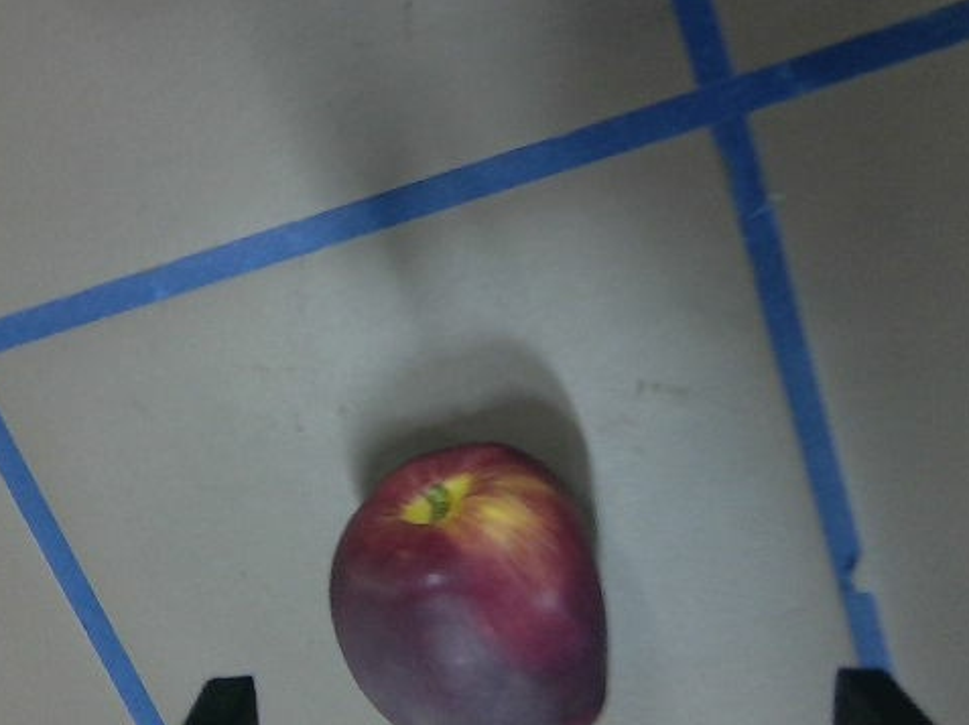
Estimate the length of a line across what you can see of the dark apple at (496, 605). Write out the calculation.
Physical size ≈ 7.1 cm
Endpoints: (342, 648), (599, 578)
Size in the image = √((599 - 342)² + (648 - 578)²) = 266 px
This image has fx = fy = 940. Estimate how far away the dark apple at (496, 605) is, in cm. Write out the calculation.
Depth = focal length · physical size / size in the image = 940 · 7.1 / 266 = 25.1 cm
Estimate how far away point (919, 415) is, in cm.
27.4
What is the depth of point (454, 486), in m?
0.254
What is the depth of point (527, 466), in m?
0.268
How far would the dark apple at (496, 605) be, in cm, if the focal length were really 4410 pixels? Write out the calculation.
Depth = focal length · physical size / size in the image = 4410 · 7.1 / 266 = 117.7 cm
